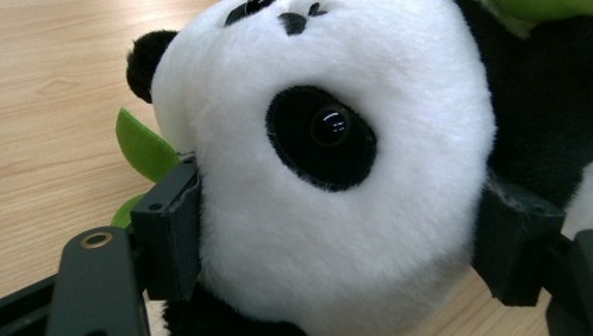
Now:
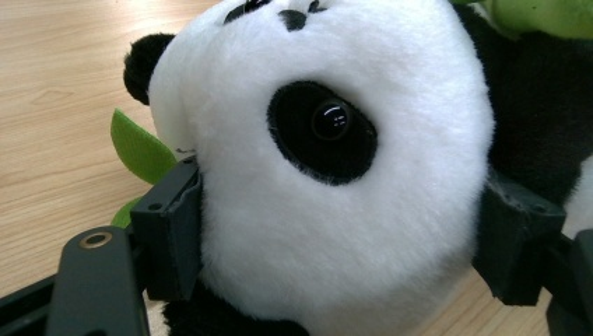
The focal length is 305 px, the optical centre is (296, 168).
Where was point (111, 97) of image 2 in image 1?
[116, 88]
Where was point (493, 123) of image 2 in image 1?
[494, 129]
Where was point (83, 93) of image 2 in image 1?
[89, 83]
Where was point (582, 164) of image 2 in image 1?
[584, 170]
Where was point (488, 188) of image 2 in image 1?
[487, 190]
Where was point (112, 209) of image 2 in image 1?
[118, 200]
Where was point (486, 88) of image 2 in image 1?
[488, 94]
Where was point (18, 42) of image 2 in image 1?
[25, 31]
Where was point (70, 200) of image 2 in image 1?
[76, 190]
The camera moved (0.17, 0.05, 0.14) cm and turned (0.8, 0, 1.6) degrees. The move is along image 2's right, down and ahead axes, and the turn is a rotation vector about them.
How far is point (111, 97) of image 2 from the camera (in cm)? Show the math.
Same point in image 1: (116, 88)
Lens distortion: small
Without the rotation = (116, 88) rotated by (-0.8, 0, -1.6) degrees = (115, 98)
Disparity in x = 115 - 111 = 4 px, too small to triangulate
Depth by eye ≈ 19.1 cm
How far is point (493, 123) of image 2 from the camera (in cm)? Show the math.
Same point in image 1: (494, 129)
Lens distortion: small
Without the rotation = (494, 129) rotated by (-0.8, 0, -1.6) degrees = (493, 128)
Disparity in y = 128 - 123 = 5 px, too small to triangulate
Depth by eye ≈ 8.3 cm
